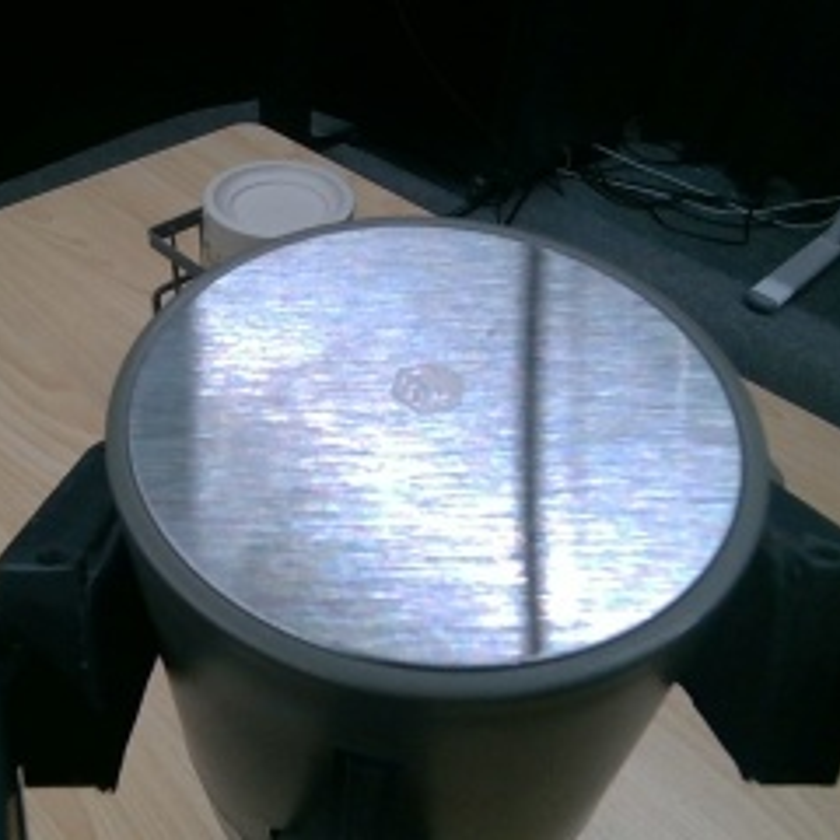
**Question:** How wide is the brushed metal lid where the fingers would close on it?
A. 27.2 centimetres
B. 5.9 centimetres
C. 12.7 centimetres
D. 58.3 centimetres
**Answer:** B

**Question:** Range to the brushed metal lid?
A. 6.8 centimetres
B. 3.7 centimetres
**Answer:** A

